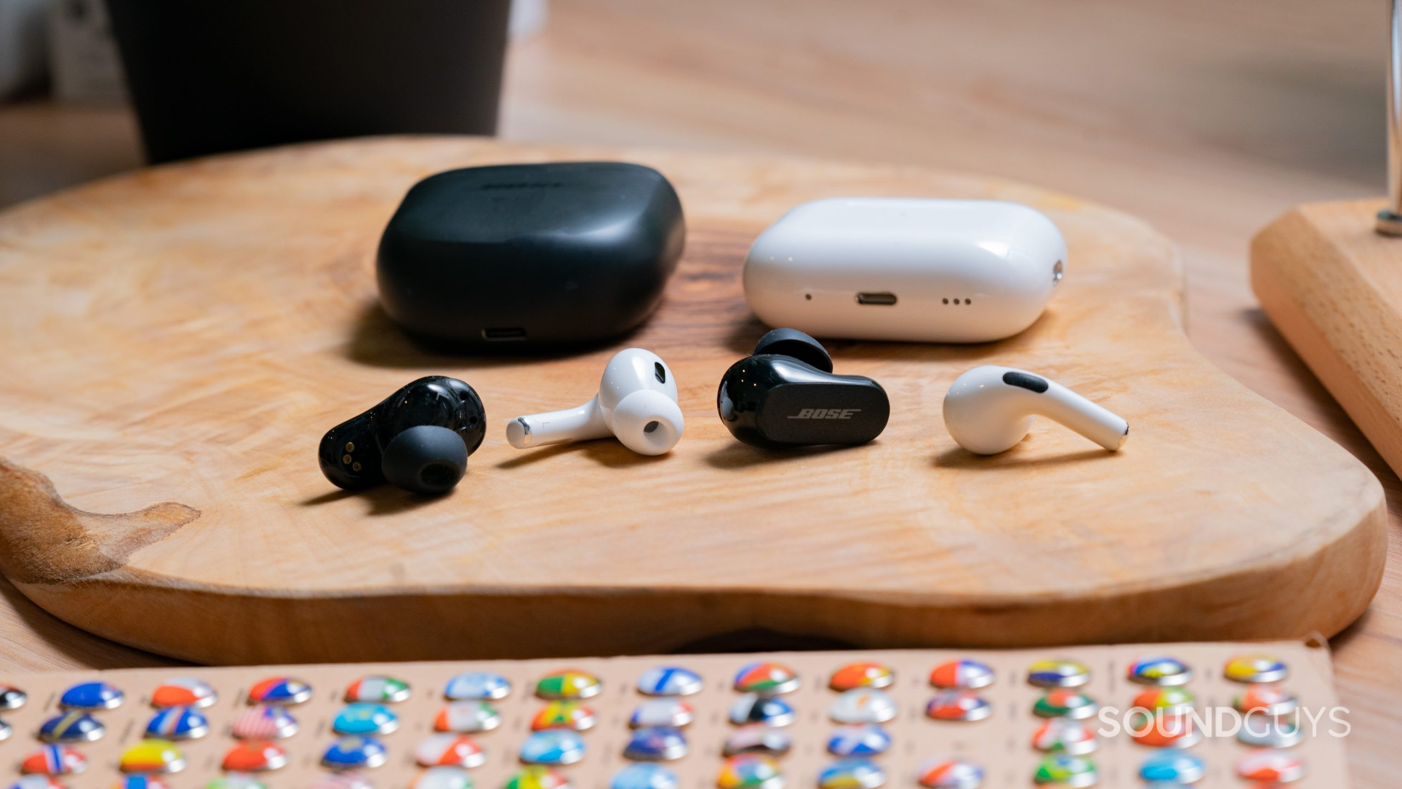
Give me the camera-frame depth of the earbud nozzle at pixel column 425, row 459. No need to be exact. 0.30 m
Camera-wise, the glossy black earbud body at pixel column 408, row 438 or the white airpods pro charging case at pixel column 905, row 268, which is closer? The glossy black earbud body
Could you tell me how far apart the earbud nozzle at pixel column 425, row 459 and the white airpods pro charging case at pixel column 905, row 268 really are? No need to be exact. 0.10 m
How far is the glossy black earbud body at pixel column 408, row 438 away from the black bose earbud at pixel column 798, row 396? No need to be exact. 0.06 m
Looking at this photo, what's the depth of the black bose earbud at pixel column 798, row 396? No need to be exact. 0.31 m
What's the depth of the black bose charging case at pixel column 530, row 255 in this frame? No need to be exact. 0.35 m
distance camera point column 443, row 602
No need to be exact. 0.28 m
